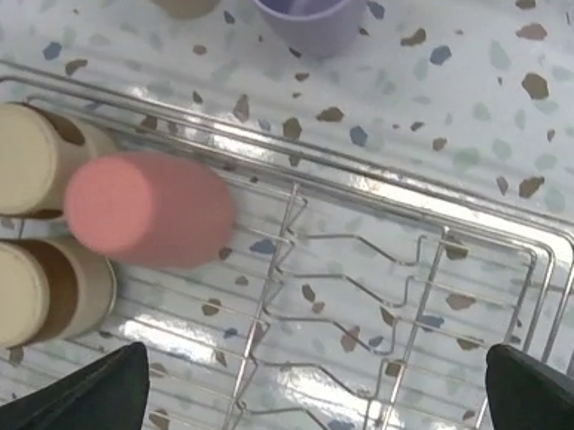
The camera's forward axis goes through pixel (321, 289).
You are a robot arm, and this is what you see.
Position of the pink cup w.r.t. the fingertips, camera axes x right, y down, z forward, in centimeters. (-8.9, -6.0, 15.9)
